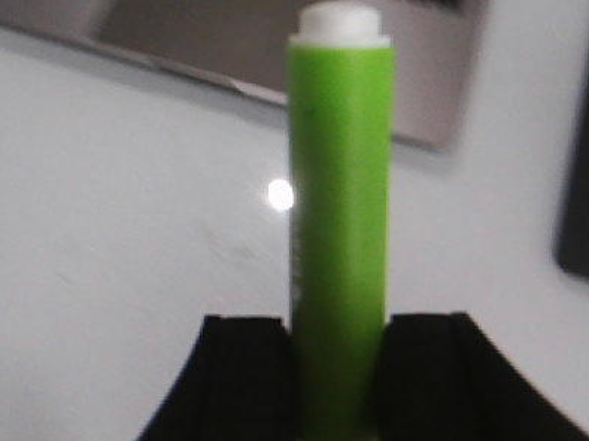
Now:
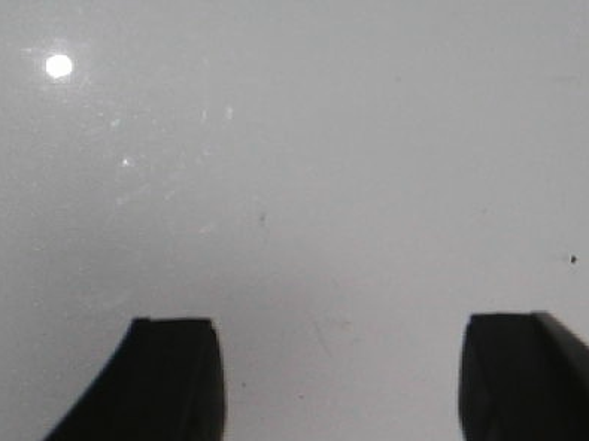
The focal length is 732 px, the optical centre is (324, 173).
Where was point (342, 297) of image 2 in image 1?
out of view
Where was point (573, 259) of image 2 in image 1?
out of view
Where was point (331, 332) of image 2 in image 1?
out of view
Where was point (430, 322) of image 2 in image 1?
out of view
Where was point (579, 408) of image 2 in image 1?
on the gripper
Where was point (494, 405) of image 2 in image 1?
on the gripper
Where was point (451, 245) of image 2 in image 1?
out of view
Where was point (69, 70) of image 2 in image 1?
out of view
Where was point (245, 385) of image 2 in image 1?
out of view
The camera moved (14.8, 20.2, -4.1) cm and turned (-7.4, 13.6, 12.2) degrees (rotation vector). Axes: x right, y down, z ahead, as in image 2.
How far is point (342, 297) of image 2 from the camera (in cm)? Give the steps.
Match in image 1: out of view, so can't triangulate
Estimated depth ≈ 33.3 cm
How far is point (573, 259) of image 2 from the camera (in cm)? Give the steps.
Match in image 1: out of view, so can't triangulate
Estimated depth ≈ 35.3 cm
